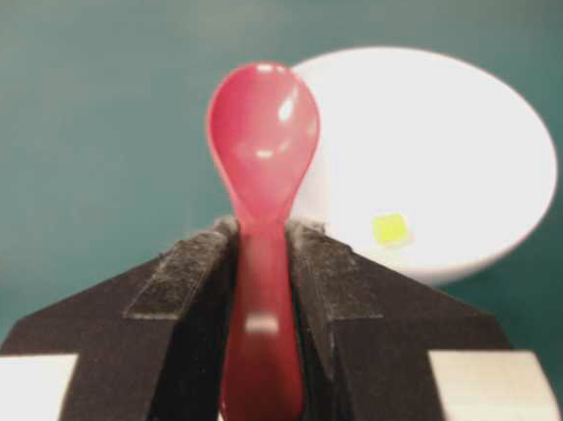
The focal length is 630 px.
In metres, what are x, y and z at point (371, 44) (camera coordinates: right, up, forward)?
(0.068, 0.125, 0.480)

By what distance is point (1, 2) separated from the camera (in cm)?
53.7

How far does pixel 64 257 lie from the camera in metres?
0.355

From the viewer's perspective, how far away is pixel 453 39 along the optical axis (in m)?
0.482

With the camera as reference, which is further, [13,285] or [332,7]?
[332,7]

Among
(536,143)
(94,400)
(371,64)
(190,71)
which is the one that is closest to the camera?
(94,400)

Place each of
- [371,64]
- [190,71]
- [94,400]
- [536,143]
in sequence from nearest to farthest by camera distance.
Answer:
[94,400]
[536,143]
[371,64]
[190,71]

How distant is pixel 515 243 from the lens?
0.887 feet

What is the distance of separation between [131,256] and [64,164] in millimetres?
92

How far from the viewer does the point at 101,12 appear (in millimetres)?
522

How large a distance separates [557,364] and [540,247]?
0.233ft

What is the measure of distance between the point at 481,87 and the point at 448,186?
0.057m

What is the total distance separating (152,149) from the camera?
1.344 ft

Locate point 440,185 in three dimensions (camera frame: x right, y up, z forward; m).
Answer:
(0.090, 0.014, 0.362)

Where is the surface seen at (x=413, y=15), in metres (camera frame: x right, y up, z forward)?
(0.104, 0.155, 0.506)

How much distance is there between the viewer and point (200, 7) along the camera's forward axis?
1.713 feet

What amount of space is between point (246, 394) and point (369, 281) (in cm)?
5.4

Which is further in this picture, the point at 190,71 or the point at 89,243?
the point at 190,71

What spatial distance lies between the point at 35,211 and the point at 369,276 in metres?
0.313

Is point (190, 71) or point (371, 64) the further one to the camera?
point (190, 71)

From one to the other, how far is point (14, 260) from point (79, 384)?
305 millimetres

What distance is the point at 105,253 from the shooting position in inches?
14.00

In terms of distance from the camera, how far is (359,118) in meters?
0.376
